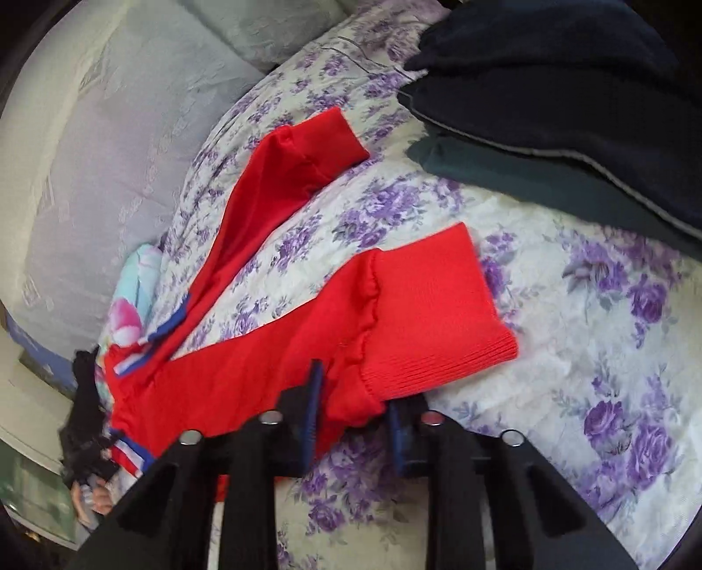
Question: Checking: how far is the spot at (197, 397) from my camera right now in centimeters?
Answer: Estimated at 20.7cm.

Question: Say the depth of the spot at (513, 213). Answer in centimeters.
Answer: Looks like 11.3cm.

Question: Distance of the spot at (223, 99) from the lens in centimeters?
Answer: Roughly 44.0cm from the viewpoint.

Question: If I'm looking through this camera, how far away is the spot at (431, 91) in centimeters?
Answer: That's 15.8cm.

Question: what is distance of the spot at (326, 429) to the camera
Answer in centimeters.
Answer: The camera is 10.4cm from the spot at (326, 429).

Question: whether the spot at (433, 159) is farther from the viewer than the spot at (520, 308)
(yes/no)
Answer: Yes.

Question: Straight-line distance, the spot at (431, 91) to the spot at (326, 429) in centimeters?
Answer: I get 23.5cm.

